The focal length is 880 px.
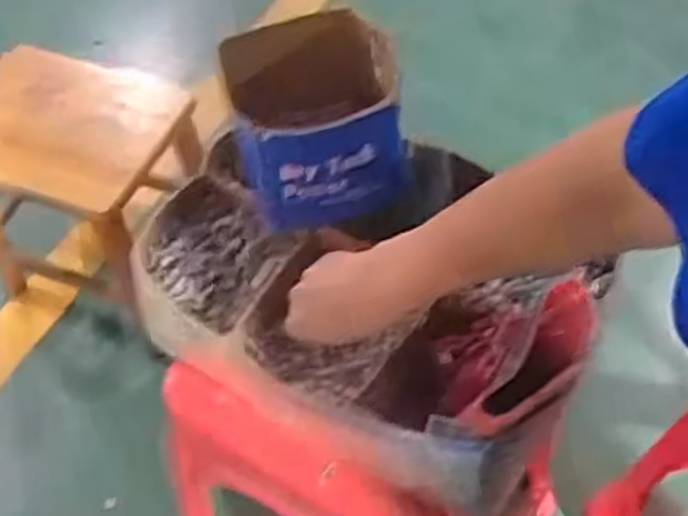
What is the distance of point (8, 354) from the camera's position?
5.065ft

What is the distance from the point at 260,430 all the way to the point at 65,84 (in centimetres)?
67.4

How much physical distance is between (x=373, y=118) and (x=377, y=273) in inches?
5.88

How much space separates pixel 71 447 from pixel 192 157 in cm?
47.5

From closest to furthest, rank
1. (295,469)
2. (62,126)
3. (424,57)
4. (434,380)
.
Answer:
(434,380) < (295,469) < (62,126) < (424,57)

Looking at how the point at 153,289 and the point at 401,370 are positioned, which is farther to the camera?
the point at 153,289

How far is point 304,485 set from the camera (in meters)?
0.757

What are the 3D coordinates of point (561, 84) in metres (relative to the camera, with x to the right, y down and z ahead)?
(0.535, -0.428, 2.178)

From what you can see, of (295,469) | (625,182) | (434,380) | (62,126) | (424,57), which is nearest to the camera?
(625,182)

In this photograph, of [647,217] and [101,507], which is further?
[101,507]

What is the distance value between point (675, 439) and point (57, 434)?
2.826 feet

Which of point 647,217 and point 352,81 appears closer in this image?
point 647,217

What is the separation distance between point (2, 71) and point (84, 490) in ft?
2.015

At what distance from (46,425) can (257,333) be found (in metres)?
0.706

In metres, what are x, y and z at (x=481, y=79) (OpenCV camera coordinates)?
(0.332, -0.429, 2.125)

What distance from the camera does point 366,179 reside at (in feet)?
2.443

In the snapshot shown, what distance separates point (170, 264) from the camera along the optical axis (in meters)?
0.780

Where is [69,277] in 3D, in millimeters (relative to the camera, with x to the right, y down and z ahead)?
(-427, 31, 1356)

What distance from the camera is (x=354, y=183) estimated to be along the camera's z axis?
29.30 inches

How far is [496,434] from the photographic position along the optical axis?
2.094 ft

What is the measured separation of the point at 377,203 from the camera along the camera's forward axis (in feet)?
2.599

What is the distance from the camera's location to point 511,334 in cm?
62.2

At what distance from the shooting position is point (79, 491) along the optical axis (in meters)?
1.258
